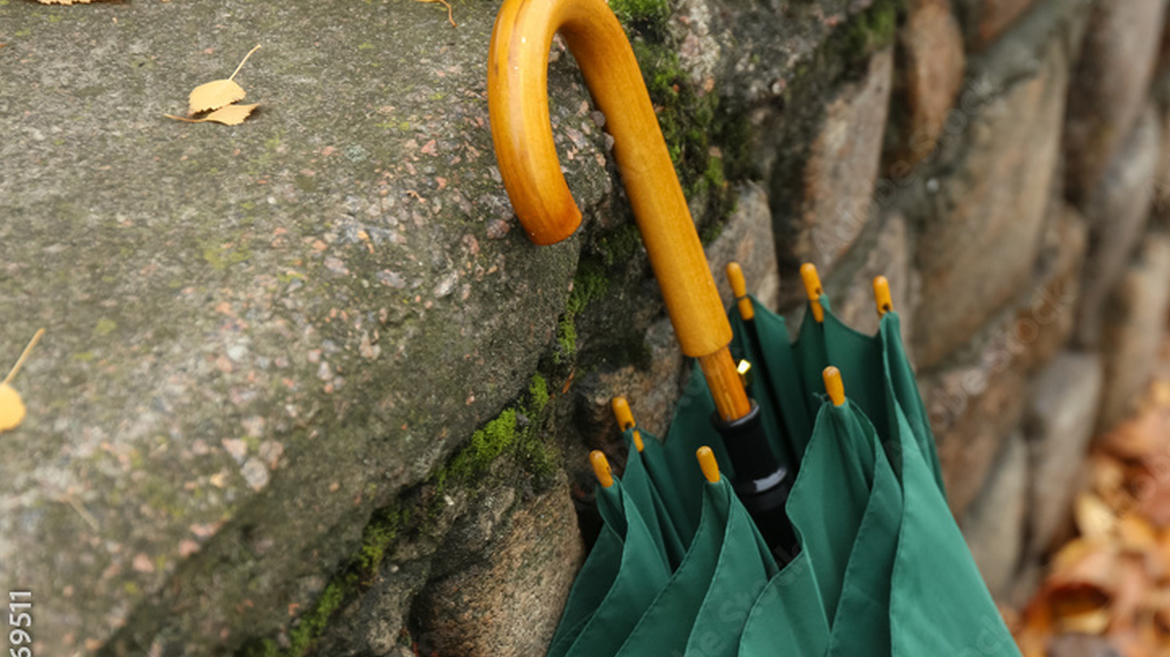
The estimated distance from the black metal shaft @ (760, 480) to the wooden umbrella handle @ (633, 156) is 13.3 centimetres.
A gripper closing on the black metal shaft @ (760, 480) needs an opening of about 2.2 centimetres.
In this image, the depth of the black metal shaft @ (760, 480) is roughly 66.6 centimetres.
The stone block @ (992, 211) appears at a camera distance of 99.3 centimetres.
